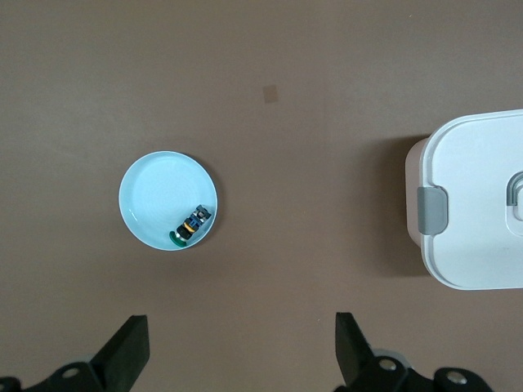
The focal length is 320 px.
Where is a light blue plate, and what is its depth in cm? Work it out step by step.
Pixel: (166, 184)
Edges: (168, 152), (168, 250)
Apparent size = 250 − 152 = 98 px
Real size ≈ 18.3 cm
Depth = focal length × real size ÷ apparent size = 320 × 18.3 ÷ 98 = 59.8 cm
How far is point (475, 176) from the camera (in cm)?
40.4
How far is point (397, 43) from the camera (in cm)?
53.3
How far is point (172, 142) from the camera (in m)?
0.58
